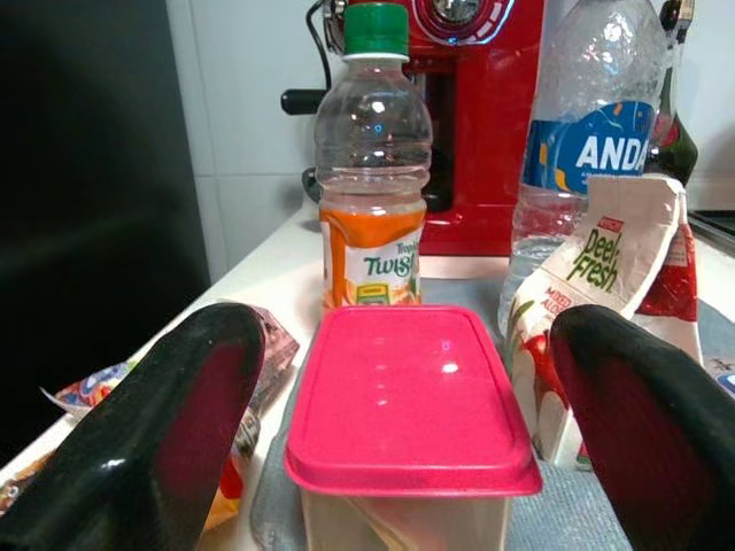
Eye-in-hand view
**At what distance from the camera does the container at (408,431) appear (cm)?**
Roughly 12.7 cm.

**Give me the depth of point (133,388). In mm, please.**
Roughly 64 mm.

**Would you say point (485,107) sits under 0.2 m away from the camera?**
No.

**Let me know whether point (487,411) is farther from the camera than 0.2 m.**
No.

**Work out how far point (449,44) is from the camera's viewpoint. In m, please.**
Roughly 0.393 m.

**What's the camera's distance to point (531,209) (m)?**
Roughly 0.259 m.

